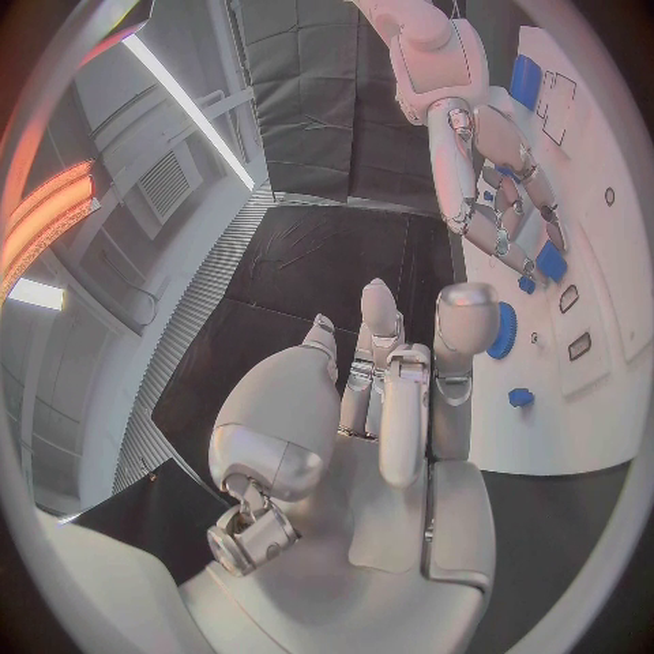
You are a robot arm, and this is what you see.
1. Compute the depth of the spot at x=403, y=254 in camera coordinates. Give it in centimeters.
106.5
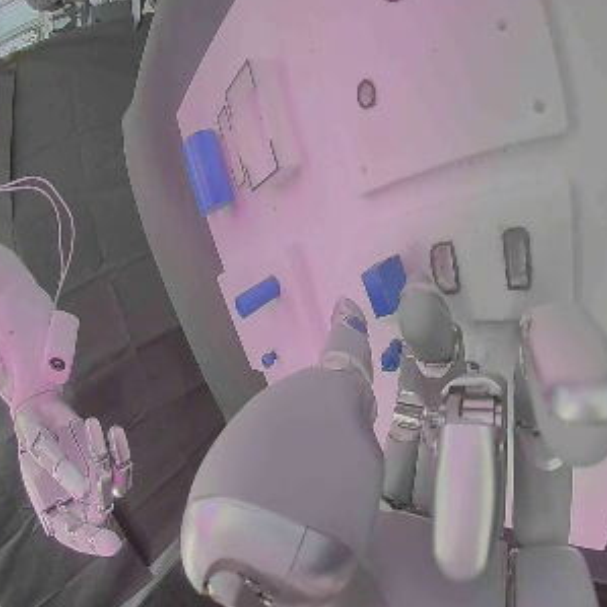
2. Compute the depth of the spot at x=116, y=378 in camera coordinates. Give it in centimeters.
94.4
